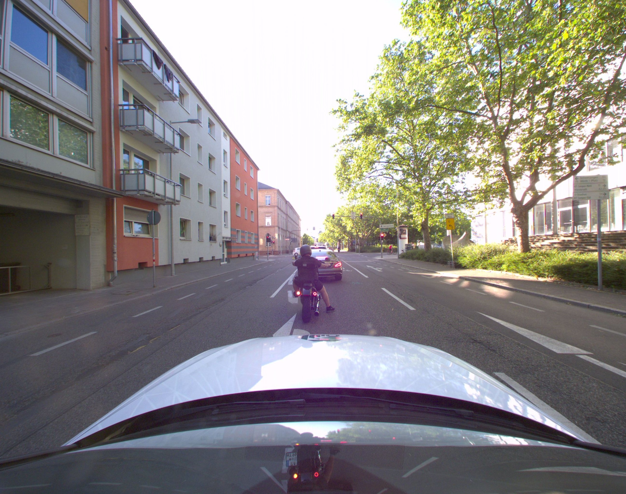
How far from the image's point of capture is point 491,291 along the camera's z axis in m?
7.91

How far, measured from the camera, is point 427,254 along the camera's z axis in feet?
64.4

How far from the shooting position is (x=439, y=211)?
21368 millimetres

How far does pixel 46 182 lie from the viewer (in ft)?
23.1

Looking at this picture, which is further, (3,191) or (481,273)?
(481,273)

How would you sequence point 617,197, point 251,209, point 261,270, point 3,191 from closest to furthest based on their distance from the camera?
point 3,191
point 261,270
point 617,197
point 251,209

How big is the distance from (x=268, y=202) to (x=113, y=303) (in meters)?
43.3

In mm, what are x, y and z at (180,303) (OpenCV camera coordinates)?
(-4054, 1688, 6938)

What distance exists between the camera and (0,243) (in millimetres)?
9126

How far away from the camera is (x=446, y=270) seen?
45.6ft

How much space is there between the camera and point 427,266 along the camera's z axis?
643 inches

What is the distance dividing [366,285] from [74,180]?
34.1 ft

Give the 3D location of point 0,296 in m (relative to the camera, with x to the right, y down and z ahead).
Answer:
(-10.40, 1.65, 7.68)

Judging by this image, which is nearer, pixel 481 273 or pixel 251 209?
pixel 481 273

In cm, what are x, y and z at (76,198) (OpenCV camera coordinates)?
(-867, -166, 842)

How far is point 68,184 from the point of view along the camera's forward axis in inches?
287

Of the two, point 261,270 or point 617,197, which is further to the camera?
point 617,197

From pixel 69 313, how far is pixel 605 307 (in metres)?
13.4

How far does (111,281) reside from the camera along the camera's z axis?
9.57 meters

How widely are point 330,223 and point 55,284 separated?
70792mm

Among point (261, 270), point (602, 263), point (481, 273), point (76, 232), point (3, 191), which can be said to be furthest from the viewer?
point (261, 270)

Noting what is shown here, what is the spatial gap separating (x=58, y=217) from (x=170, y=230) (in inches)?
178

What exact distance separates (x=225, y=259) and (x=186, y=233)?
22.6 feet
